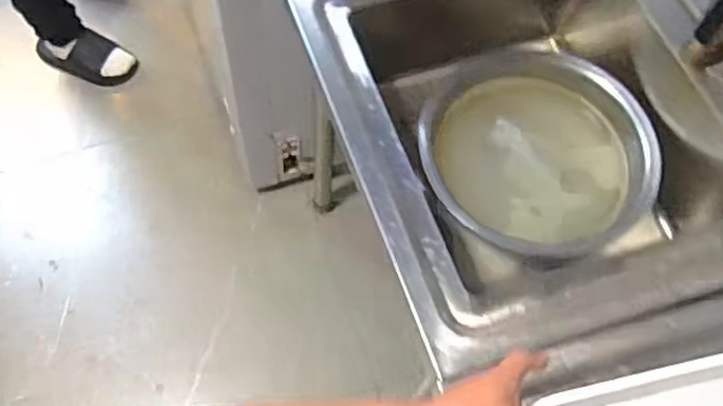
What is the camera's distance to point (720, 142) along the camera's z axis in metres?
0.991

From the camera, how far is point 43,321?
5.262ft

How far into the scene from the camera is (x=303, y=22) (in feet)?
3.149

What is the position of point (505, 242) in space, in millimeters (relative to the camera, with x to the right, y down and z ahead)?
(214, 59, 1063)

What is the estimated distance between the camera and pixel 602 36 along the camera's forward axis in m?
1.166

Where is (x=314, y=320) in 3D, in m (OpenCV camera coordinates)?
(-0.116, 0.278, 1.629)

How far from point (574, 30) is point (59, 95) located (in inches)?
56.17

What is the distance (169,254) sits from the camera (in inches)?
66.73

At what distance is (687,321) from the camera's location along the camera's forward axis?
825mm

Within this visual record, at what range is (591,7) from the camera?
3.751 feet

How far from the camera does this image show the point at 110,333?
63.53 inches

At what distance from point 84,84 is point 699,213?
1.612 m

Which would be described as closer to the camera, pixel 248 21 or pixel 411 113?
pixel 411 113

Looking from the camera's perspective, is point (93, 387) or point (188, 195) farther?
point (188, 195)

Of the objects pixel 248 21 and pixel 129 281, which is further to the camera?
pixel 129 281

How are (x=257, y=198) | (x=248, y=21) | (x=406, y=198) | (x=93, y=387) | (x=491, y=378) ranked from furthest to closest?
(x=257, y=198)
(x=93, y=387)
(x=248, y=21)
(x=406, y=198)
(x=491, y=378)

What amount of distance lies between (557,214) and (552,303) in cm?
24.1

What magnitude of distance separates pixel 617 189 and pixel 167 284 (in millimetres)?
1074

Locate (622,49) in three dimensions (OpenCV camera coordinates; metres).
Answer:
(0.412, -0.247, 1.135)

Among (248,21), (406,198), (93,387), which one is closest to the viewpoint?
(406,198)

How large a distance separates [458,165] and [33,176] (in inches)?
48.88

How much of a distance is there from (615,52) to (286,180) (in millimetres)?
818

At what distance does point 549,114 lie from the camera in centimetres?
111.7
